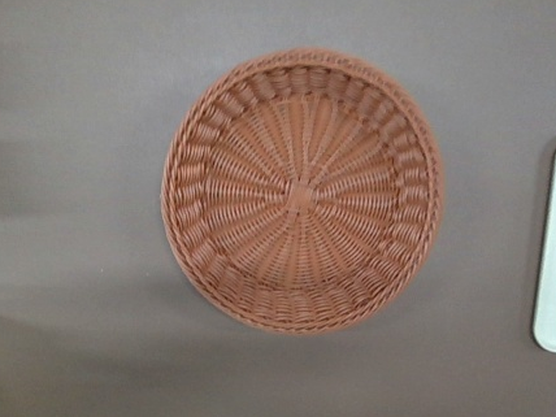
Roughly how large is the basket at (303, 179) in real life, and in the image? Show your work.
Real size ~ 29.1 cm
Edge pixels: (217, 306), (388, 77)
Size in the image = sqrt((388 - 217)**2 + (306 - 77)**2) = 286 px
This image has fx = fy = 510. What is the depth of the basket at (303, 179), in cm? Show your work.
Depth = focal length * real size / size in the image = 510 * 29.1 / 286 = 51.9 cm
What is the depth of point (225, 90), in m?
0.503
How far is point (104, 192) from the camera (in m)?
0.569
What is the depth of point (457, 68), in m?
0.548
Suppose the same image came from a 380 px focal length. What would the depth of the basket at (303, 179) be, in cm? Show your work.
Depth = focal length * real size / size in the image = 380 * 29.1 / 286 = 38.7 cm
